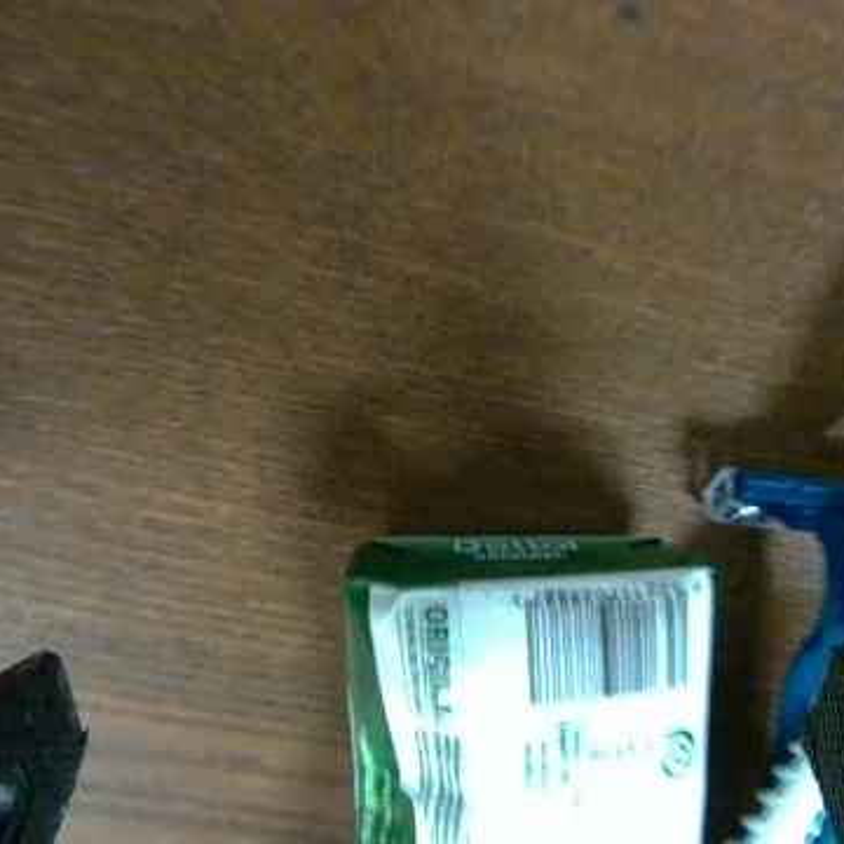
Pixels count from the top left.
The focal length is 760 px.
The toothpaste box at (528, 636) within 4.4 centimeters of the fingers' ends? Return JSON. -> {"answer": true}
